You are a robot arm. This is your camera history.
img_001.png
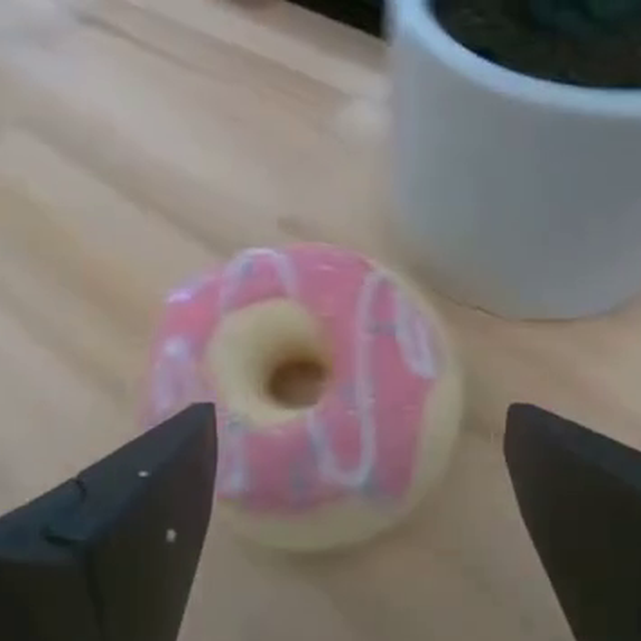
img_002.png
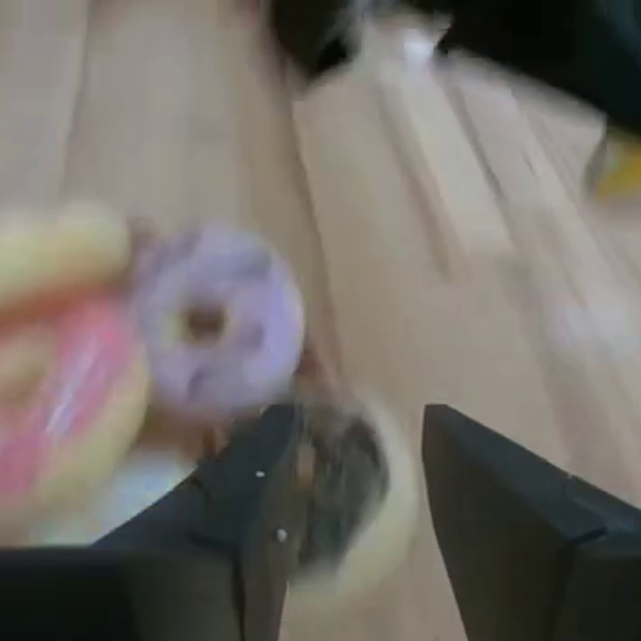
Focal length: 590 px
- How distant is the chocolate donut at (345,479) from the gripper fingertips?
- 7.2 centimetres
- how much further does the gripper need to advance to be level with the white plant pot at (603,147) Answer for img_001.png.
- 3.2 centimetres
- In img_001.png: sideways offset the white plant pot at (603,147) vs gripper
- 5.0 centimetres to the right
